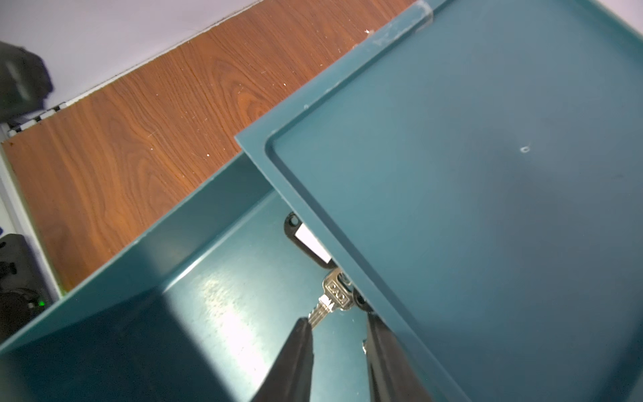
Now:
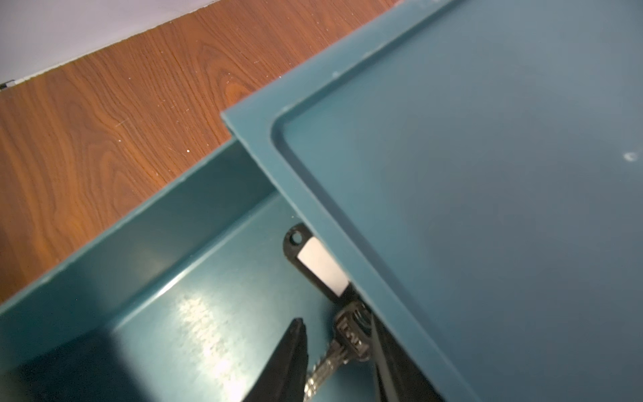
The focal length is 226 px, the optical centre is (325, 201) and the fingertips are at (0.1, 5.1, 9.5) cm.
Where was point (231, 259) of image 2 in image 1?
[245, 238]
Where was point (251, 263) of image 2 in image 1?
[260, 240]
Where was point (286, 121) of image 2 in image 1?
[275, 138]
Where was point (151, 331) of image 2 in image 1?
[191, 290]
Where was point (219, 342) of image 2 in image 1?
[239, 298]
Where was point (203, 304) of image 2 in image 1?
[227, 271]
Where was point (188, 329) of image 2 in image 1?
[217, 289]
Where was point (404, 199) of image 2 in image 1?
[365, 192]
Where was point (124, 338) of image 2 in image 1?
[172, 295]
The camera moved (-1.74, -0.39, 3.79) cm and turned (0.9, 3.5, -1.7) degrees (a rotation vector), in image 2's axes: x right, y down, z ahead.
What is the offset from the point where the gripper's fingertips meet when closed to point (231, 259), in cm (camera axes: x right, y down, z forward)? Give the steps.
Same point in image 1: (245, 238)
Lens distortion: small
Corrected for the turn = (245, 238) rotated by (-0.9, -3.5, 1.7) degrees = (228, 240)
Parallax in y = 240 - 259 = -19 px
Pixels from centre = 240 - 201 = 39 px
Depth = (focal length * move down - pixels from centre * move ahead) / parallax = (226 * (-0.39) - 39 * 3.79) / (-19) = (-88.14 - 147.81) / (-19) = -235.95 / (-19) = 12.4 cm
Right of the camera: about -5.2 cm
Down from the camera: about 3.0 cm
From the fingertips = (right, down, depth) - fingertips = (-5.2, 3.0, 12.4) - (0.1, 5.1, 9.5) = (-5.3, -2.1, 2.9) cm
If I closed now, would that point be between the fingertips? no
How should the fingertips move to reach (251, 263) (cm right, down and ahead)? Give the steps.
Same point in image 1: (260, 240)
Lens distortion: small, but non-square pixels can throw off triangulation
Estimated depth: about 13.5 cm
Right of the camera: about -4.4 cm
Down from the camera: about 3.5 cm
From the fingertips = (right, down, depth) - fingertips = (-4.4, 3.5, 13.5) - (0.1, 5.1, 9.5) = (-4.5, -1.6, 4.0) cm
If I closed now, would that point be between the fingertips? no
